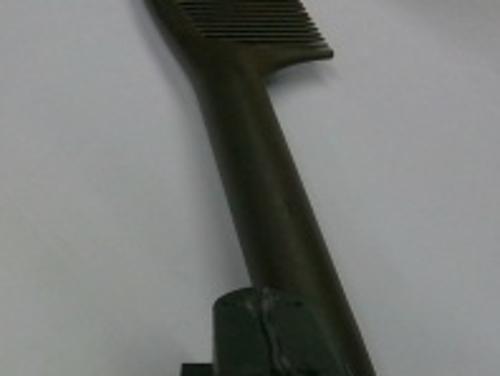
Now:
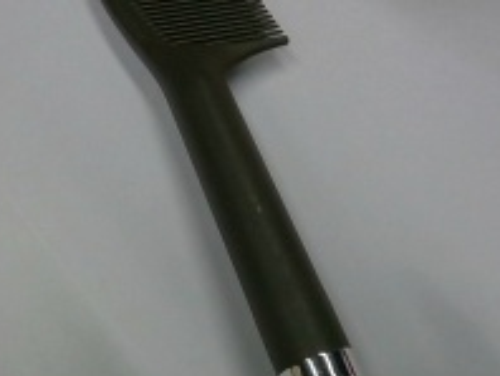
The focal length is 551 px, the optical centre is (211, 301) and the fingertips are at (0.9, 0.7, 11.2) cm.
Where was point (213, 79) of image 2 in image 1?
[248, 74]
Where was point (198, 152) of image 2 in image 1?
[223, 150]
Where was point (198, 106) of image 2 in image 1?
[230, 104]
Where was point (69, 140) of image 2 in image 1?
[88, 138]
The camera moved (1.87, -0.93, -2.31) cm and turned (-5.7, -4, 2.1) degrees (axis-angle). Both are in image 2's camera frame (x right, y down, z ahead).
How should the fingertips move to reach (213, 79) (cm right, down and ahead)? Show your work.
Match in image 1: (248, 74)
Lens distortion: small
Corrected for the turn = (248, 74) rotated by (5.7, 4, -2.1) degrees = (280, 3)
Disparity in y = 3 − 79 = -76 px
Pixels from centre = 3 − 301 = -298 px
Depth = (focal length × move down − pixels from centre × move ahead) / disparity = (551 × (-0.93) − (-298) × (-2.31)) / (-76) = (-512.43 − 688.38) / (-76) = -1200.81 / (-76) = 15.8 cm
Right of the camera = (x − centre x) × depth / focal length = (213 − 211) × 15.8 / 551 = 0.1 cm
Down from the camera = (y − centre y) × depth / focal length = (79 − 301) × 15.8 / 551 = -6.4 cm
Offset = (right, down, depth) − fingertips = (0.1, -6.4, 15.8) − (0.9, 0.7, 11.2) = (-0.8, -7.1, 4.6) cm
Would the fingertips close on that exact spot? no
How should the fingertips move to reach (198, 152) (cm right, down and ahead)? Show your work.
Match in image 1: (223, 150)
Lens distortion: small
Corrected for the turn = (223, 150) rotated by (5.7, 4, -2.1) degrees = (256, 87)
Disparity in y = 87 − 152 = -65 px
Pixels from centre = 87 − 301 = -214 px
Depth = (focal length × move down − pixels from centre × move ahead) / disparity = (551 × (-0.93) − (-214) × (-2.31)) / (-65) = (-512.43 − 494.34) / (-65) = -1006.77 / (-65) = 15.5 cm
Right of the camera = (x − centre x) × depth / focal length = (198 − 211) × 15.5 / 551 = -0.4 cm
Down from the camera = (y − centre y) × depth / focal length = (152 − 301) × 15.5 / 551 = -4.2 cm
Offset = (right, down, depth) − fingertips = (-0.4, -4.2, 15.5) − (0.9, 0.7, 11.2) = (-1.3, -4.9, 4.3) cm
Would the fingertips close on that exact spot? no
